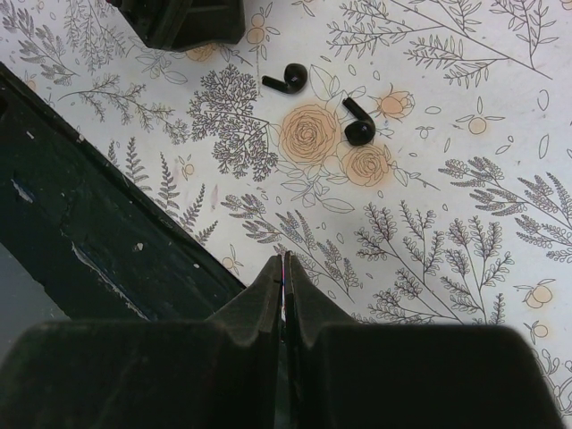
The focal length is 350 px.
(1) How far must the arm move sideways so the gripper is aligned with the tiny black earbud located at (x=295, y=73) in metres?
Solution: 0.006m right
(2) What is the depth gap between the gripper fingertips and the tiny black earbud located at (x=295, y=73), along the approach direction only in metres?
Solution: 0.128m
